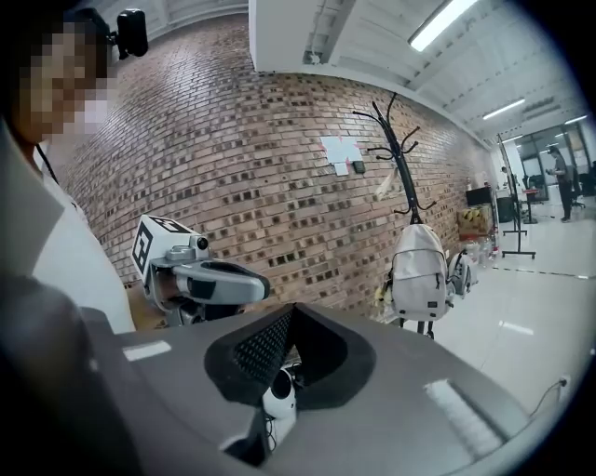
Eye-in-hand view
1. So how far away from us is pixel (371, 300) in this picture? Tell me briefly.
Somewhere near 97.5 cm.
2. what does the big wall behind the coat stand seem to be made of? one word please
brick
3. Need the closer of the rack near (400, 159) and pixel (411, 212) to the camera. Tell me briefly.
The rack near (400, 159), I think.
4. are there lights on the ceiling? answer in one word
yes
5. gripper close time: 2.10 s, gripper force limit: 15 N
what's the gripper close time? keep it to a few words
2.10 s
6. Pick the nearer of the backpack near (418, 272) and pixel (363, 213). Answer in a sentence.
The backpack near (418, 272) is closer.
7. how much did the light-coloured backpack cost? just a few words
can't tell from the photo
